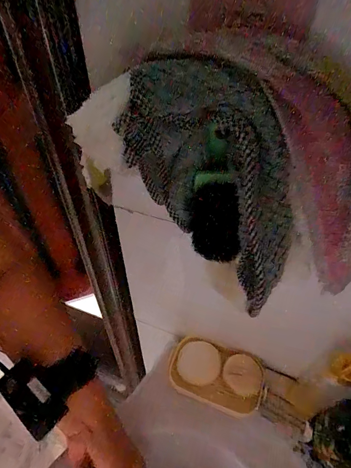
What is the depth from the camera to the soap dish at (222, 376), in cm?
43.2
